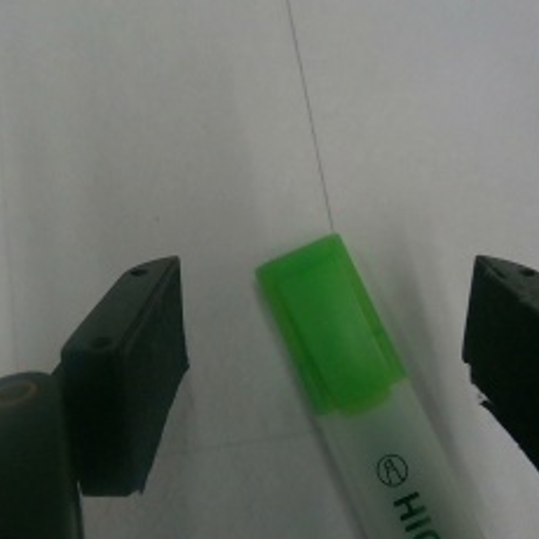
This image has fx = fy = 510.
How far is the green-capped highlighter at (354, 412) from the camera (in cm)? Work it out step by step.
True size ≈ 2.4 cm
Edges: (321, 428), (410, 386)
Size in the image = √((410 − 321)² + (428 − 386)²) = 98 px
Distance from the camera = focal length × true size ÷ size in the image = 510 × 2.4 ÷ 98 = 12.5 cm
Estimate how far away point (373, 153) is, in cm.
14.4
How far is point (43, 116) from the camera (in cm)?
15.3
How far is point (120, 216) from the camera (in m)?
0.15
